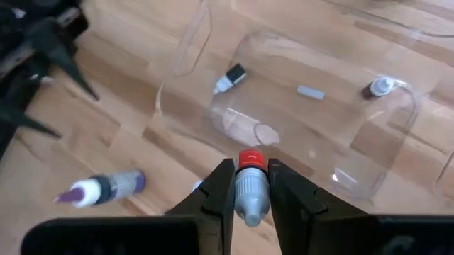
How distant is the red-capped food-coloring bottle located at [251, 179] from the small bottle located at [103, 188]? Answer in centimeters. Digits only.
23.0
